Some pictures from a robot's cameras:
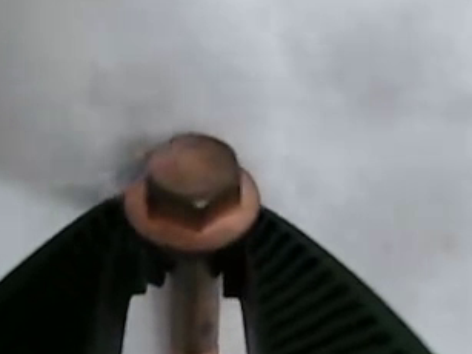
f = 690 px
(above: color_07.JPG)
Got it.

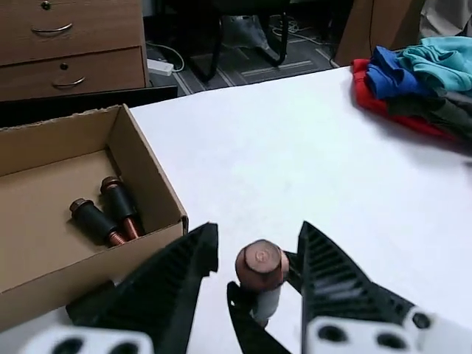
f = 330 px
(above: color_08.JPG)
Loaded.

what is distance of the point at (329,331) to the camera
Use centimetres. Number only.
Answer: 7.6
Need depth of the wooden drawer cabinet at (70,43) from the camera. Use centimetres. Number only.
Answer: 113.2
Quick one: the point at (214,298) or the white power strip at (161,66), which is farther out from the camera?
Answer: white power strip at (161,66)
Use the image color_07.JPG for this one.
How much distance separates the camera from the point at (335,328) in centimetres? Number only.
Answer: 9.8
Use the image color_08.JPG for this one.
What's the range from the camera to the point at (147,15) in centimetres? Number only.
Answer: 221.0
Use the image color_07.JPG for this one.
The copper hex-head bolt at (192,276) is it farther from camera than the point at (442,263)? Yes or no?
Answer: No.
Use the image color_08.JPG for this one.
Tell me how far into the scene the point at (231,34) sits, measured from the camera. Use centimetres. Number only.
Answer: 241.7
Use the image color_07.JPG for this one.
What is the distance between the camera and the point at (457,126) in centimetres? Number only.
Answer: 12.7
